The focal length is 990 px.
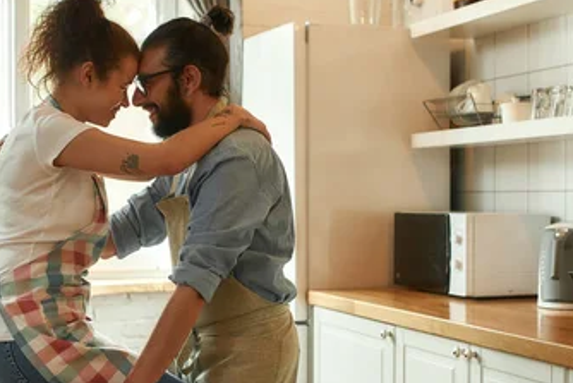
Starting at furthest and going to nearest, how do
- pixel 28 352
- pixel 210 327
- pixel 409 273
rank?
1. pixel 409 273
2. pixel 210 327
3. pixel 28 352

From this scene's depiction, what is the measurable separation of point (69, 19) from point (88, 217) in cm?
38

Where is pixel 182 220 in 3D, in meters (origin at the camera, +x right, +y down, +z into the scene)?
(-0.24, 0.07, 2.32)

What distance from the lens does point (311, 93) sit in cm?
356

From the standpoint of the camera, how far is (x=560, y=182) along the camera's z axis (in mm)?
3325

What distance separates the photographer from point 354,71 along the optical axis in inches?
143

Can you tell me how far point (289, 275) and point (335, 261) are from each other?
0.58 feet

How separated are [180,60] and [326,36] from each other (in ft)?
5.01

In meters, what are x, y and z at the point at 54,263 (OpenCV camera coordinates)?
(-0.43, 0.13, 1.80)

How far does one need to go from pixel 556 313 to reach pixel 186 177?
1.23 meters

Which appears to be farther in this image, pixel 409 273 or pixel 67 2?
pixel 409 273

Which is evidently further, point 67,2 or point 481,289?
point 481,289

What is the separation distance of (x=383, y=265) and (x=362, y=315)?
526mm

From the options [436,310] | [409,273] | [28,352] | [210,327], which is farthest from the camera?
[409,273]

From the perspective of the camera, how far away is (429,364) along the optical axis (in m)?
2.80

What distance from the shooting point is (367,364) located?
3140 millimetres

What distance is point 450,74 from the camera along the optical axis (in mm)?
3911

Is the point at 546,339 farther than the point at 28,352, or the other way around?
the point at 546,339

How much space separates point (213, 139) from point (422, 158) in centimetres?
185

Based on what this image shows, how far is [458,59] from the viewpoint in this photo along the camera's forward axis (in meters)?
3.93

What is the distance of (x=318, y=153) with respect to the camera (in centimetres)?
357

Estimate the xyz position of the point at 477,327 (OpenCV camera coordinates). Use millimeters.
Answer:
(488, 347, 2560)

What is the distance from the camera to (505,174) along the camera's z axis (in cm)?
362
